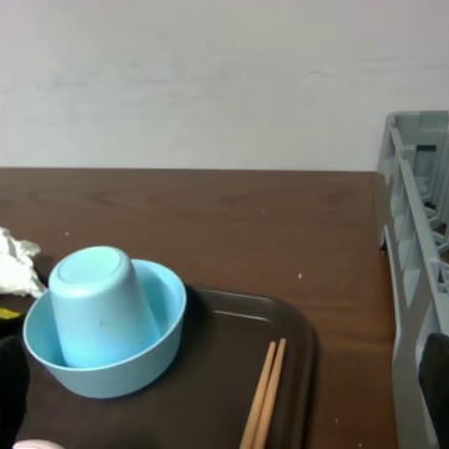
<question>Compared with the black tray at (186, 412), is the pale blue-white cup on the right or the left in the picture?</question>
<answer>left</answer>
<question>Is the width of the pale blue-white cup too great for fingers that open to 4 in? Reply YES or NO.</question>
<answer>NO</answer>
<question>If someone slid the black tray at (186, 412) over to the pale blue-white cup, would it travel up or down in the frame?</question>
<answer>up</answer>
